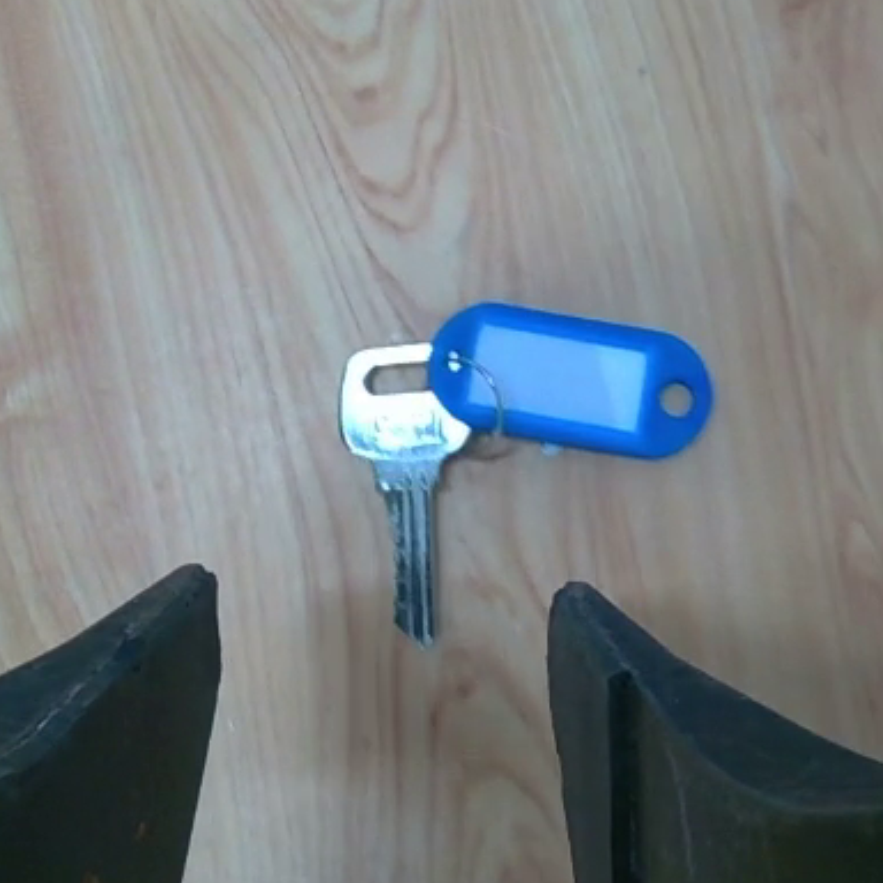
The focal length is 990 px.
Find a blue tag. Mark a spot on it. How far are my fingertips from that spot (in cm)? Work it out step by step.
Where the fingertips would meet: pixel (380, 592), depth: about 14.9 cm
Blue tag: pixel (589, 385), depth: about 16.9 cm
Ahead = object depth - fingertip depth = 16.9 - 14.9 = 2.0 cm
Right of the fingertips: about 3.5 cm
Down from the fingertips: about -3.3 cm
Distance = sqrt(ahead^2 + right^2 + down^2) = sqrt(2.0^2 + 3.5^2 + (-3.3)^2) = 5.2 cm
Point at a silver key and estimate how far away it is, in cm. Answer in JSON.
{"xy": [405, 433], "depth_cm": 17.8}
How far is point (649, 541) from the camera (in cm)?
17.2
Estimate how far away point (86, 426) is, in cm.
19.2
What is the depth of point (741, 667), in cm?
16.9
